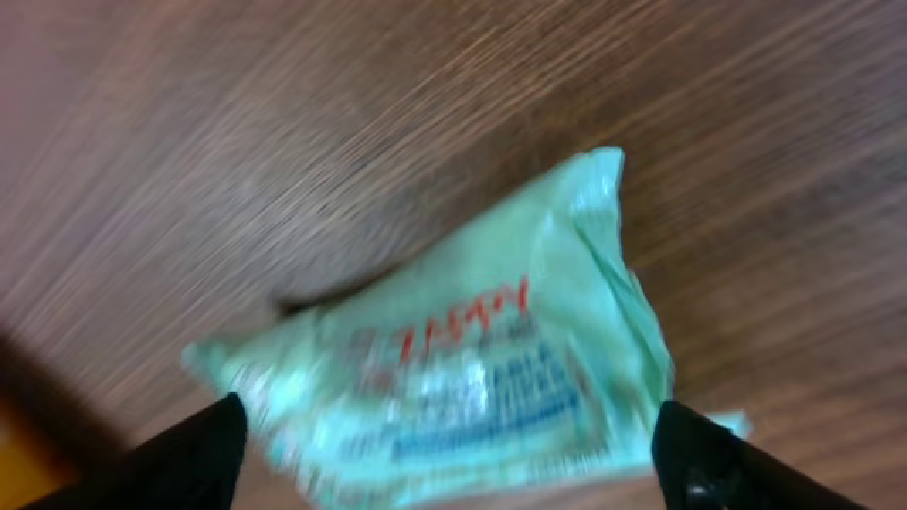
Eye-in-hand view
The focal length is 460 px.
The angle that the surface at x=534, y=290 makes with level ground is 15°.
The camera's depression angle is 66°.
